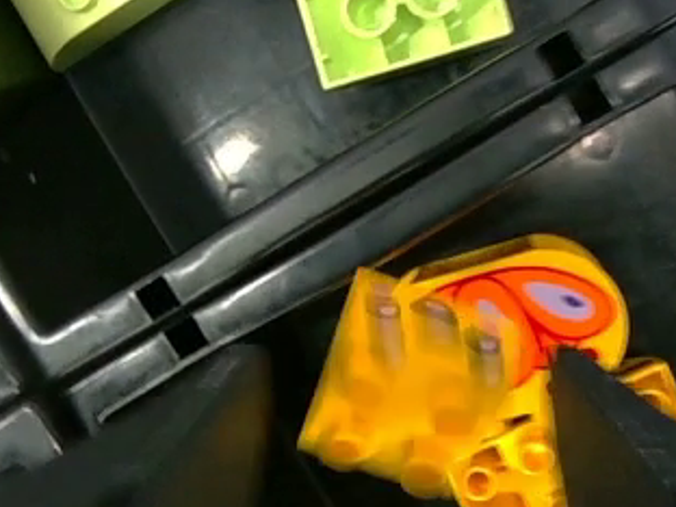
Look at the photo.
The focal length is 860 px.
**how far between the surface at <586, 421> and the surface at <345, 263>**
6.1 centimeters

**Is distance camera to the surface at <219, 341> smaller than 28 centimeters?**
Yep

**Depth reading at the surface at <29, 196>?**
19.9 centimeters

